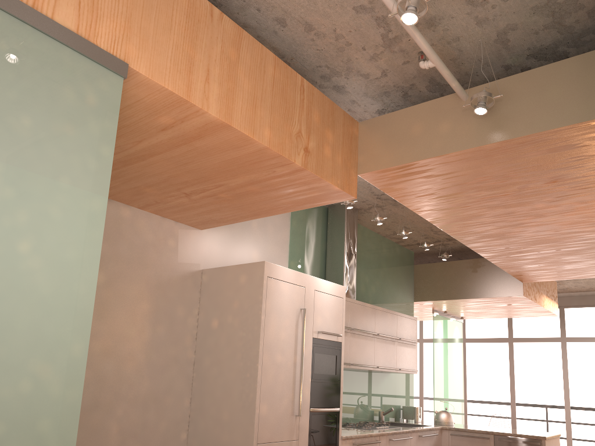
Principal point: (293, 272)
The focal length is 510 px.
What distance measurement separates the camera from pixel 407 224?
6570 millimetres

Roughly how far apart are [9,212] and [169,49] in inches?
42.7

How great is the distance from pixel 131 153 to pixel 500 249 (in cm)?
385

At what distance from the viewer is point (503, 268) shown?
240 inches

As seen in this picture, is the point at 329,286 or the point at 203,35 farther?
the point at 329,286

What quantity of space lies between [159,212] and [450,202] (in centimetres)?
229

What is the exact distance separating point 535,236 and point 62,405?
14.2 ft

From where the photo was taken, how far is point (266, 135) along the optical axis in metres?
2.82

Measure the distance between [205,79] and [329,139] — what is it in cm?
107

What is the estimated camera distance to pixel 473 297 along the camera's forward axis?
7.21 meters

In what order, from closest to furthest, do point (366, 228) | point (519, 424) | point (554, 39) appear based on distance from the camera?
point (554, 39) → point (366, 228) → point (519, 424)

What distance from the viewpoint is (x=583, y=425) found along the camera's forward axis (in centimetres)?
988

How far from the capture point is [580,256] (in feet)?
17.7

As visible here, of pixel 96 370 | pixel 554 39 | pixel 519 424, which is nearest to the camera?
pixel 554 39

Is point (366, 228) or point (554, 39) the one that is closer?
point (554, 39)

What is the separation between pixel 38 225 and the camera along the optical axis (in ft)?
5.83

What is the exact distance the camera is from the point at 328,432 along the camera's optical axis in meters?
4.50

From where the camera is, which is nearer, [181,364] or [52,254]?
[52,254]

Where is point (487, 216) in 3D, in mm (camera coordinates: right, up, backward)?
(1626, 468, -4296)

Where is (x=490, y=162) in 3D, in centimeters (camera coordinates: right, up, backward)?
(125, 70, -326)

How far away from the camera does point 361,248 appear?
21.8ft

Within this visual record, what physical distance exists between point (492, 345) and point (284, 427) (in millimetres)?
8428

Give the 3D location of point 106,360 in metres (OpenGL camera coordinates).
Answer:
(-1.34, -0.63, -3.66)
